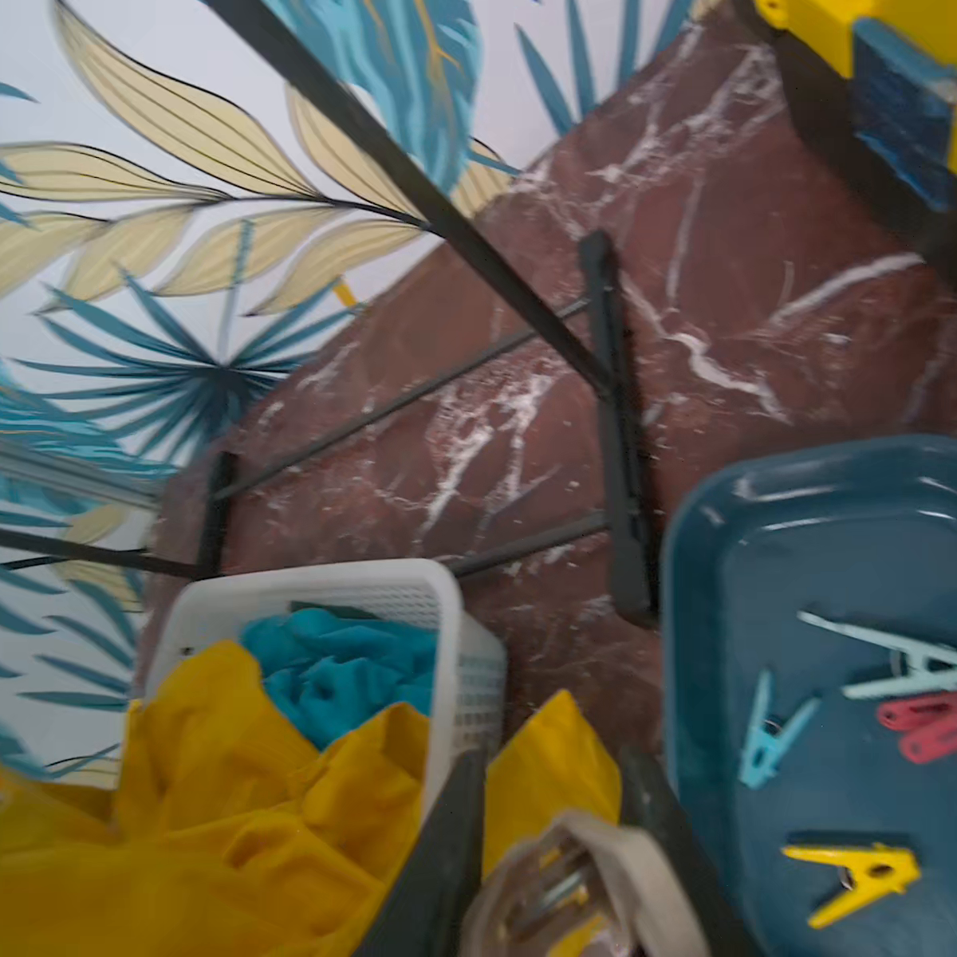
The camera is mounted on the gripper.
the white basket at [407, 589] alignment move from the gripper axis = left by 3.9 inches; down by 5.4 inches
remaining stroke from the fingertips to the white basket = 8.8 inches
